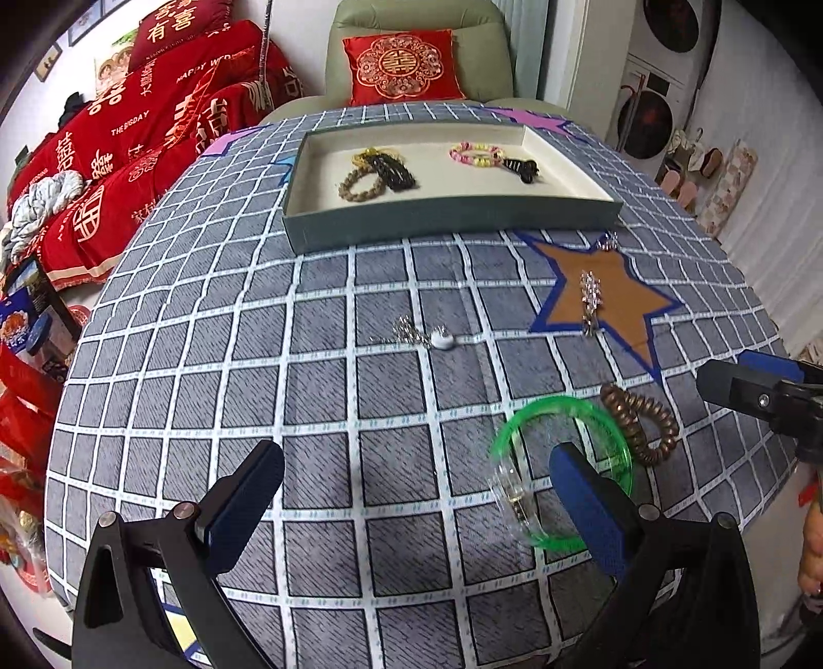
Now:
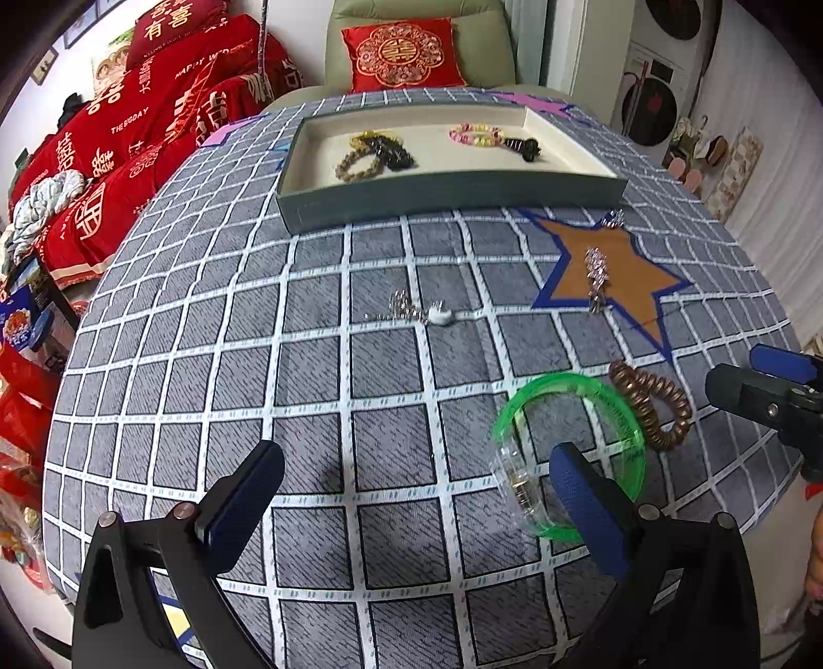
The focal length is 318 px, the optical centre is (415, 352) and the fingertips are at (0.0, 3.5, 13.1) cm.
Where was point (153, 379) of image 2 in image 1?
[160, 393]
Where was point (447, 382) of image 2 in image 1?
[448, 403]
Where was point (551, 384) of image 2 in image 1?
[545, 406]
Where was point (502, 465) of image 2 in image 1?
[500, 481]
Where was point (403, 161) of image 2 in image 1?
[405, 181]
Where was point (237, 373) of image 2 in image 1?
[246, 392]
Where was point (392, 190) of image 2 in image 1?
[395, 213]
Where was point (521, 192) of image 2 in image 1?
[520, 215]
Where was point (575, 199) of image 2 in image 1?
[572, 223]
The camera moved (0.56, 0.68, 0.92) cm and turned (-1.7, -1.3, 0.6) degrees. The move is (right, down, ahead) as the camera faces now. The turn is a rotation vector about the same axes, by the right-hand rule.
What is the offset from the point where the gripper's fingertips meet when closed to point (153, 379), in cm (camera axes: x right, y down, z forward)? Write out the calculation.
Same point in image 1: (160, 393)
Lens distortion: too large to triangulate
Estimated depth ≈ 15.0 cm
Right of the camera ≈ -16.6 cm
Down from the camera ≈ 1.7 cm
From the fingertips = (right, down, depth) − fingertips = (-16.6, 1.7, 15.0) − (0.0, 3.5, 13.1) = (-16.6, -1.8, 1.9) cm
Is that point where the fingertips would close? no
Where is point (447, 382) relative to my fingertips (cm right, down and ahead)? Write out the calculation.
Same point in image 1: (448, 403)
Lens distortion: too large to triangulate
Estimated depth ≈ 14.8 cm
Right of the camera = (x − centre x) × depth ÷ focal length = (447 − 415) × 14.8 ÷ 318 = 1.5 cm
Down from the camera = (y − centre y) × depth ÷ focal length = (382 − 352) × 14.8 ÷ 318 = 1.4 cm
From the fingertips = (right, down, depth) − fingertips = (1.5, 1.4, 14.8) − (0.0, 3.5, 13.1) = (1.5, -2.1, 1.7) cm
Is that point where the fingertips would close? no
